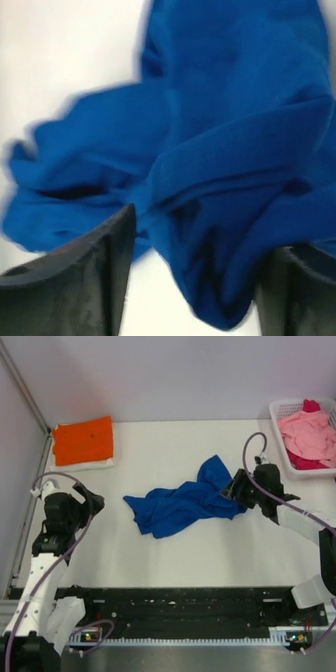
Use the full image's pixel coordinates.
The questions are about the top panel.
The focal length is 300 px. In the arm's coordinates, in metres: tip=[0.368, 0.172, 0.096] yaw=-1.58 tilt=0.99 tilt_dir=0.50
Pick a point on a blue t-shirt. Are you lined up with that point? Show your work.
Blue t-shirt: at (237, 160)
Spot straight below the gripper: (255, 195)
Offset right in the picture ≈ 0.040 m (as if seen from straight overhead; perspective puts the point's pixel left of the landing spot)
Offset up in the picture ≈ 0.026 m
Picture right, in the arm's axes = (cos(yaw), sin(yaw)) = (cos(-1.58), sin(-1.58)) = (-0.009, -1.000)
Picture up, in the arm's axes = (-sin(yaw), cos(yaw)) = (1.000, -0.009)
Move = offset right × picture right + offset up × picture up = 0.040 × (-0.009, -1.000) + 0.026 × (1.000, -0.009) = (0.026, -0.040) m
Target = tip + move = (0.368, 0.172) + (0.026, -0.040) = (0.394, 0.132) m
Distance to move = √(0.026² + (-0.040)²) = 0.048 m
Lined up (within 0.02 m)? 0.048 ≥ 0.02, so no
